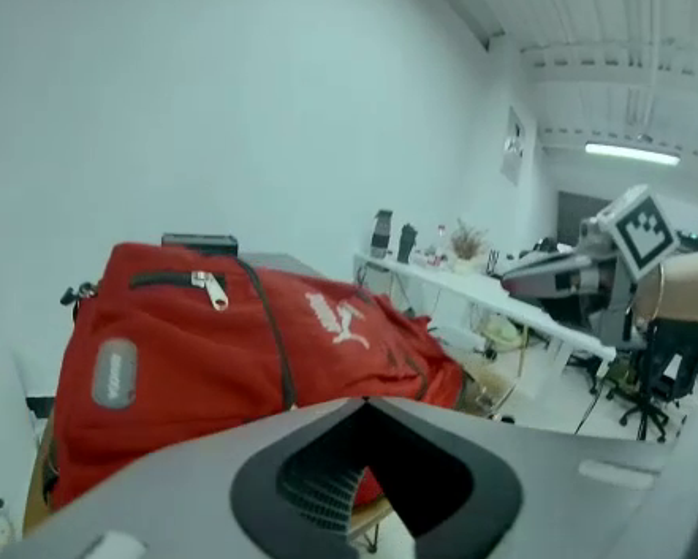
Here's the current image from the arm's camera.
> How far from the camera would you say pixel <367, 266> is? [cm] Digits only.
119.7
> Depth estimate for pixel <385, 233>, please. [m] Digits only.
1.175
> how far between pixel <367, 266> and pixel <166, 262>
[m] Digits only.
1.037
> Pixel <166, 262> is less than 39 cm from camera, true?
yes
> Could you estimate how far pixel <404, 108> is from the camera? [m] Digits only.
1.188
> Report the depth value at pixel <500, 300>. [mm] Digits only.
820
